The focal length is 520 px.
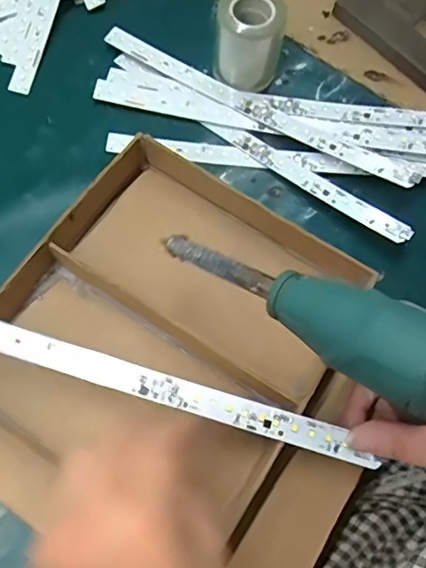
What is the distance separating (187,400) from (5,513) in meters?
0.13

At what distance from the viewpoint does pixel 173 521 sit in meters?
0.20

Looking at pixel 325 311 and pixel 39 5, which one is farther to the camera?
pixel 39 5

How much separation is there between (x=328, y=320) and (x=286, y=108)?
24.4cm

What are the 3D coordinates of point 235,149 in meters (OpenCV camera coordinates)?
(0.018, -0.110, 0.424)

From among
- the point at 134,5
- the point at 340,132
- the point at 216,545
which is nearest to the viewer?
the point at 216,545

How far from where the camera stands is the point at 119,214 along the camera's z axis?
39.6 centimetres

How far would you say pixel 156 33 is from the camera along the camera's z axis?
44.9 cm

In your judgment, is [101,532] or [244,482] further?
[244,482]

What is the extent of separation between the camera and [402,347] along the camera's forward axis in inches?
9.03

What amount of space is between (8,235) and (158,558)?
275mm

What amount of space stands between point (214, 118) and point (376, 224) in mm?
157

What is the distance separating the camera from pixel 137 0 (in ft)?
1.55

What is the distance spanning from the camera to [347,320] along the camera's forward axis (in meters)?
0.25

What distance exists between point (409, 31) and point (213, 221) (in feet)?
0.81

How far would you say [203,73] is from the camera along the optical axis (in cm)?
44.6

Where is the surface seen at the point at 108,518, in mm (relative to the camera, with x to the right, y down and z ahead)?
(-38, 86, 190)

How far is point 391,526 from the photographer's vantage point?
0.37m

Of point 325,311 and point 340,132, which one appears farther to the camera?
point 340,132

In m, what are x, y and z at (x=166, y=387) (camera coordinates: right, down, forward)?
(-0.028, 0.063, 0.313)

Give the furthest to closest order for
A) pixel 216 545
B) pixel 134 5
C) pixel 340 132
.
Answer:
pixel 134 5 > pixel 340 132 > pixel 216 545

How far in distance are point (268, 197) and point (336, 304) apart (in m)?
0.18

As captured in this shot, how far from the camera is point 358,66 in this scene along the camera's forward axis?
457 mm
